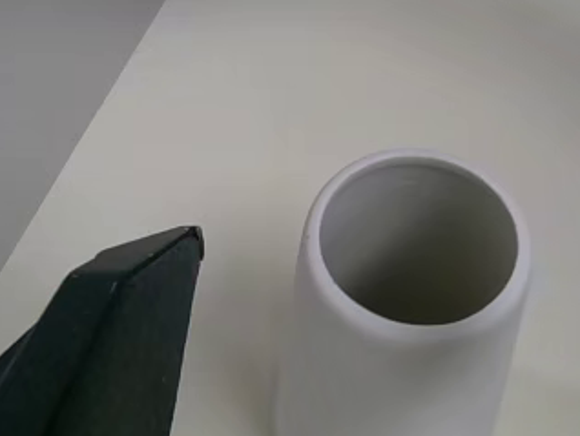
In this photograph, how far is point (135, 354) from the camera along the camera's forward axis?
0.257 feet

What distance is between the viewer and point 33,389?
6.5 centimetres

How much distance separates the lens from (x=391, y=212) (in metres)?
0.200

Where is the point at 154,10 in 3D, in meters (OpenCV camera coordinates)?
(-0.080, -0.124, 0.434)

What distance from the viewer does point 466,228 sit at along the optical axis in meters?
0.193

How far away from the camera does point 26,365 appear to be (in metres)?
0.067

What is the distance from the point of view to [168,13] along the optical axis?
0.428 metres

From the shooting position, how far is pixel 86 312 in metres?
0.073

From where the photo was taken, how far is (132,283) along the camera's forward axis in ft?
0.258

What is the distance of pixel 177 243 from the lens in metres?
0.096

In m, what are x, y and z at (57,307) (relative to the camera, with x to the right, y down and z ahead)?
(-0.023, 0.009, 0.074)
